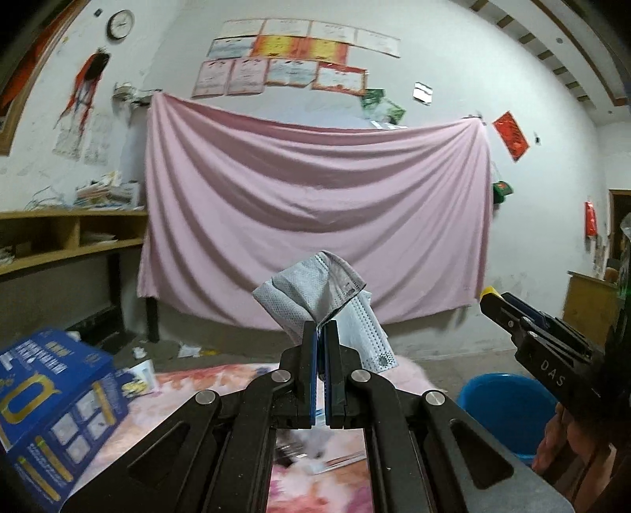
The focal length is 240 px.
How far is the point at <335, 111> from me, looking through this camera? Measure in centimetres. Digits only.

103.5

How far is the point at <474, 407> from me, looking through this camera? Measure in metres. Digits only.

0.363

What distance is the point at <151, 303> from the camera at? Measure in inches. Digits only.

41.8

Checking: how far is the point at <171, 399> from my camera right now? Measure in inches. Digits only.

8.7

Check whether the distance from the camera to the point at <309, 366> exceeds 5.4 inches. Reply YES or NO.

NO

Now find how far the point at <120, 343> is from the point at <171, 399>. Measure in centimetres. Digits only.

118.7

